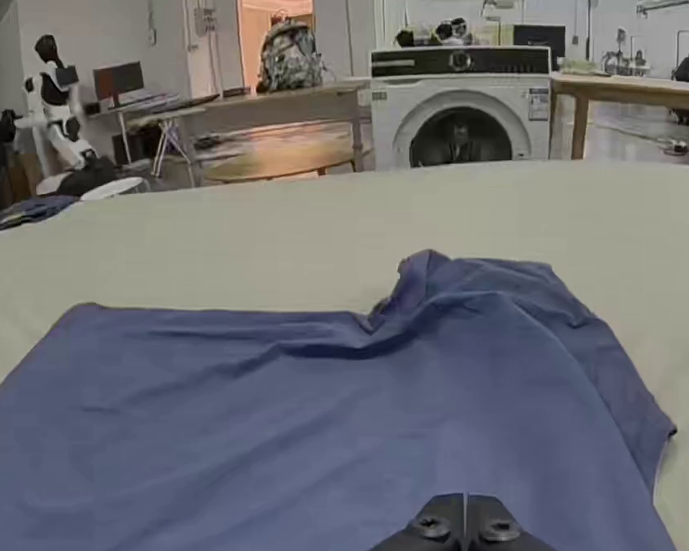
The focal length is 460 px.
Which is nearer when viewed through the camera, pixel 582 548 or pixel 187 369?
pixel 582 548

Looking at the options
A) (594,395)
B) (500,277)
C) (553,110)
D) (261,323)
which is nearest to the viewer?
(594,395)

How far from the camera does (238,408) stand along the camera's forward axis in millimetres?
371

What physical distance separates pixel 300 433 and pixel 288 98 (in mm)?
1467

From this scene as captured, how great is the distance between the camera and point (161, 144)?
4563mm

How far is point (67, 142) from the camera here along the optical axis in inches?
135.77

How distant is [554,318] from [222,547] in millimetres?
322

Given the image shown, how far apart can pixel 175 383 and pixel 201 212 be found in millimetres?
567

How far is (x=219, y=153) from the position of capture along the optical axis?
5212 millimetres

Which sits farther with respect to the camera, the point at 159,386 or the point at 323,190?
the point at 323,190

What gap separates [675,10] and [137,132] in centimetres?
818.9

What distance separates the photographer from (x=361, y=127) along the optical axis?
5.769 ft

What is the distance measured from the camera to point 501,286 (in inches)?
15.88

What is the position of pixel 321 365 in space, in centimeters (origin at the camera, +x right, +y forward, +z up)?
(-2.2, 40.2, -7.8)

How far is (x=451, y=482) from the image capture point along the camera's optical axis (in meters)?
0.27

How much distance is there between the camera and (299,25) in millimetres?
1649

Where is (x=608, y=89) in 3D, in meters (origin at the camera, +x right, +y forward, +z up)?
(0.821, 1.245, 0.624)

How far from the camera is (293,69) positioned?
1646 mm

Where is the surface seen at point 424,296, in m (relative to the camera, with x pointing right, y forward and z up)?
(0.070, 0.402, -0.018)

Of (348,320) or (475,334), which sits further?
(348,320)

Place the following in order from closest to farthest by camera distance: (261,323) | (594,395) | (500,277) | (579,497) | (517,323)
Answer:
(579,497) → (594,395) → (517,323) → (500,277) → (261,323)

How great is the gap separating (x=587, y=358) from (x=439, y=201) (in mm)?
468

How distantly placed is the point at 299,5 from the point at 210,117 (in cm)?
548.1
